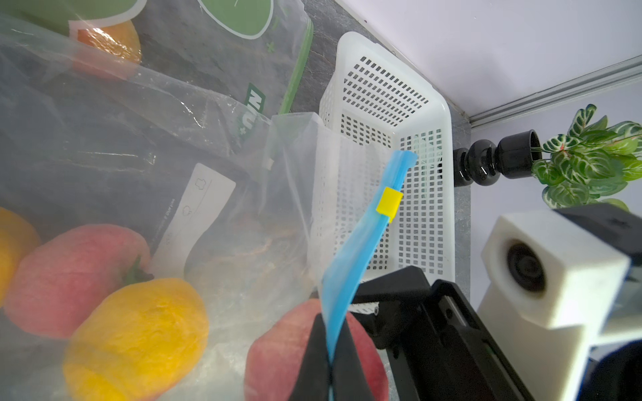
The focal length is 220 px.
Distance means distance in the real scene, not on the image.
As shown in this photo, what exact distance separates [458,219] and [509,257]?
1.989 feet

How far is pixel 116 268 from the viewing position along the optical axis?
166 mm

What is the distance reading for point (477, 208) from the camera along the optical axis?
65.3 cm

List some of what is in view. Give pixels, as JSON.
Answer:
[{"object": "blue zipper strip", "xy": [351, 263]}]

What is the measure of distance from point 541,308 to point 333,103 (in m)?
0.248

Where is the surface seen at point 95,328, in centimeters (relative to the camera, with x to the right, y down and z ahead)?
(-13.8, 7.4, 13.5)

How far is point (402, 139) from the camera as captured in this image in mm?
469

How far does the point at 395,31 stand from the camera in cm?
50.1

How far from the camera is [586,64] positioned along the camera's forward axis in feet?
1.705

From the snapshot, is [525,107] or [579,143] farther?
[525,107]

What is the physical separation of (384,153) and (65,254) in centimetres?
43.0

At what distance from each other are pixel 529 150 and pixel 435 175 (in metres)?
0.205

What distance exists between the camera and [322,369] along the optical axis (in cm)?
6.6

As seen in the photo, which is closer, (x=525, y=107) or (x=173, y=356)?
(x=173, y=356)

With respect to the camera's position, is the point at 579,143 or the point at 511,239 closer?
the point at 511,239

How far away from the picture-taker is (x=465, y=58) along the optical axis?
21.33 inches

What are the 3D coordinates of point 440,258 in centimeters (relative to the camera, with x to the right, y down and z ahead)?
(20.2, 9.9, 39.0)

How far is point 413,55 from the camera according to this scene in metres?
0.550
